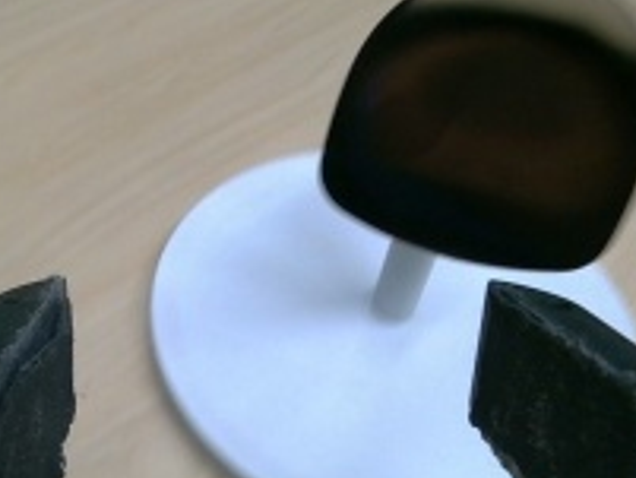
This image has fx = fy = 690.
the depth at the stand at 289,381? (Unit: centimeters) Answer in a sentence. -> The distance from the camera to the stand at 289,381 is 26.9 centimeters.
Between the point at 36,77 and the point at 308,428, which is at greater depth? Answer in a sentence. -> Of the point at 36,77 and the point at 308,428, the camera is farther from the point at 36,77.
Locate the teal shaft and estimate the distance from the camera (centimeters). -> No teal shaft in view, so I can't say.
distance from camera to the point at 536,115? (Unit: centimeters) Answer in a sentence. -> The point at 536,115 is at a depth of 19.8 centimeters.
